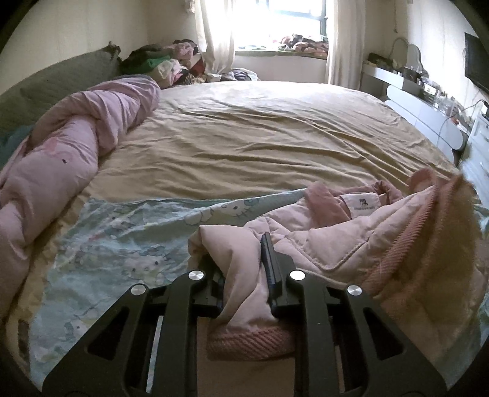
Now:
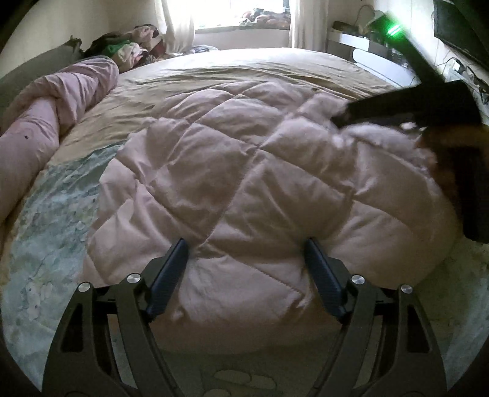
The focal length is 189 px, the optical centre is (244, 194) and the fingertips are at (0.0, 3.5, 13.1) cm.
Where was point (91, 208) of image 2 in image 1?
[154, 270]
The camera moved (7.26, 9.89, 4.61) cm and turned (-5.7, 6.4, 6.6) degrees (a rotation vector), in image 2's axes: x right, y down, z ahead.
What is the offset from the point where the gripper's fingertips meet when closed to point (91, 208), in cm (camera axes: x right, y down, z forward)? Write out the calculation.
In image 1: (154, 270)
Lens distortion: too large to triangulate
Depth ≈ 22.3 cm
Right of the camera ≈ -23.9 cm
Down from the camera ≈ 2.1 cm
From the fingertips = (right, down, depth) - fingertips = (-23.9, 2.1, 22.3) - (0.0, 3.5, 13.1) = (-23.9, -1.4, 9.2) cm
Would closing now pinch that exact spot? no
